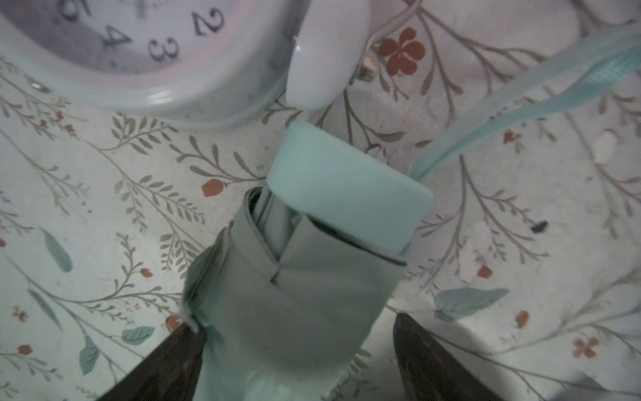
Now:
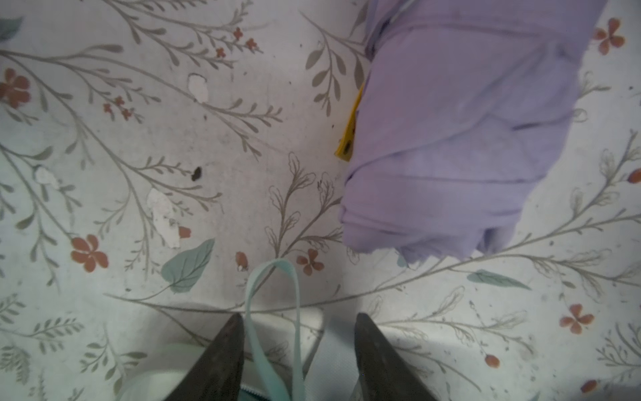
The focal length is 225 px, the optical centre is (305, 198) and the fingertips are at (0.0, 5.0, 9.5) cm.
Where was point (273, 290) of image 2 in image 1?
[531, 355]
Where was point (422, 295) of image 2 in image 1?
out of view
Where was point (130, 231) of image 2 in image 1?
[430, 248]
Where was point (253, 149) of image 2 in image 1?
[613, 230]
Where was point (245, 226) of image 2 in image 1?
[549, 292]
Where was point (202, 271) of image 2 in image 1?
[477, 312]
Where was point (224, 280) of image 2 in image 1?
[492, 328]
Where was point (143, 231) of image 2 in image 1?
[444, 253]
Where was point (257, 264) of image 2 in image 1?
[534, 328]
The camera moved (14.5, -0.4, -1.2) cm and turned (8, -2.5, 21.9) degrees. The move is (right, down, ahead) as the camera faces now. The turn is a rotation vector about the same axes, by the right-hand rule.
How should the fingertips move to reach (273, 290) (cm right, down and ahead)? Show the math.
Match in image 1: (531, 355)
Lens distortion: small
Without the rotation = (531, 355) rotated by (-8, 2.5, -21.9) degrees = (629, 299)
Shift in x = 629 - 273 = 356 px
Pixels from centre = 629 - 305 = 324 px
Depth = (focal length * move right - pixels from centre * move ahead) / shift = (225 * 14.5 - 324 * (-1.2)) / 356 = (3262.5 - (-388.8)) / 356 = 3651.3 / 356 = 10.3 cm
Right of the camera ≈ -1.5 cm
Down from the camera ≈ 4.0 cm
From the fingertips = (right, down, depth) - fingertips = (-1.5, 4.0, 10.3) - (0.0, 5.0, 9.5) = (-1.5, -1.0, 0.8) cm
Would the fingertips close on that exact spot? maybe
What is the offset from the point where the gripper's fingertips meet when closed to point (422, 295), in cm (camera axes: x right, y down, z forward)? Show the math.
Match in image 1: out of view, so can't triangulate
Depth ≈ 9.9 cm
Right of the camera ≈ 5.2 cm
Down from the camera ≈ 4.0 cm
From the fingertips = (right, down, depth) - fingertips = (5.2, 4.0, 9.9) - (0.0, 5.0, 9.5) = (5.2, -1.0, 0.4) cm
Would the fingertips close on that exact spot? no
